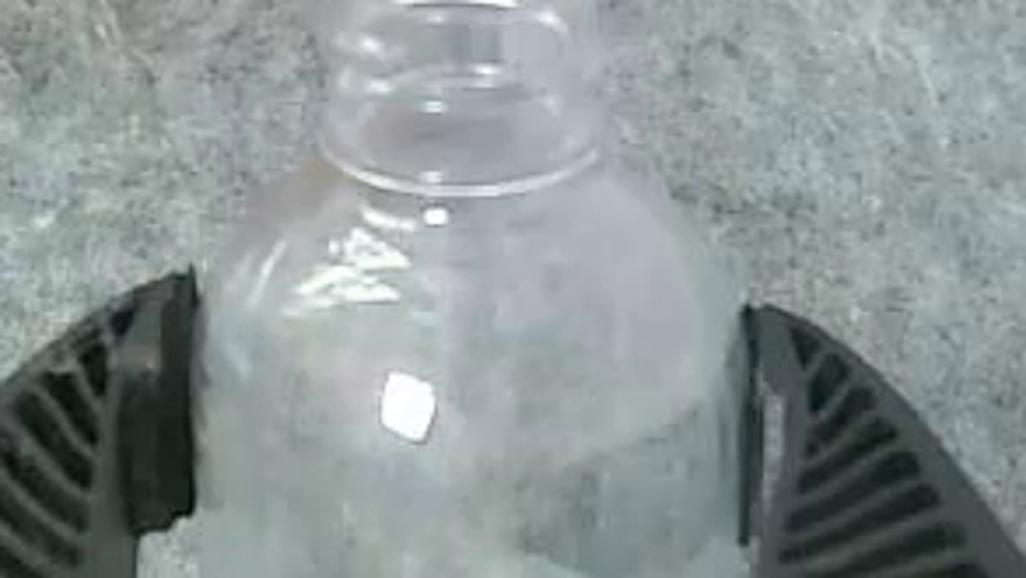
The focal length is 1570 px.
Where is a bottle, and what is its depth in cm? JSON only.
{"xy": [470, 383], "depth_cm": 13.2}
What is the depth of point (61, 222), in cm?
23.1
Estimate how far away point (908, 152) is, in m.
0.25
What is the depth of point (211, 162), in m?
0.24
